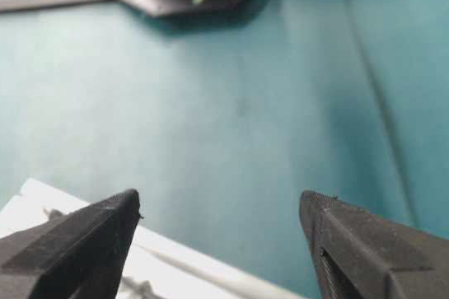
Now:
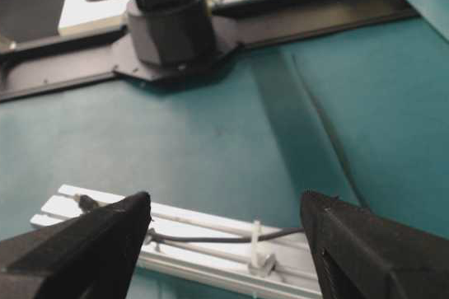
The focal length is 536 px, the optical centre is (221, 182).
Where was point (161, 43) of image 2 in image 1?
out of view
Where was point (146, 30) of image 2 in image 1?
out of view
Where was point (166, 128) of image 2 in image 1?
[171, 94]
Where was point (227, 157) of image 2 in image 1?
[251, 155]
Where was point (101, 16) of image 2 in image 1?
out of view
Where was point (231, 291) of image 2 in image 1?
out of view
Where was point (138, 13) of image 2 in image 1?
out of view
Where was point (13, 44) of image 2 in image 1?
out of view
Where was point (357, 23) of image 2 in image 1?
out of view
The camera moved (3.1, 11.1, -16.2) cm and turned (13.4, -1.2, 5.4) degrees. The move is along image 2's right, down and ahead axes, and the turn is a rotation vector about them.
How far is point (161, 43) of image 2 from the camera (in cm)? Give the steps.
In image 1: out of view, so can't triangulate
Estimated depth ≈ 79.3 cm
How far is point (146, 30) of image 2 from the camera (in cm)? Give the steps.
In image 1: out of view, so can't triangulate
Estimated depth ≈ 79.1 cm
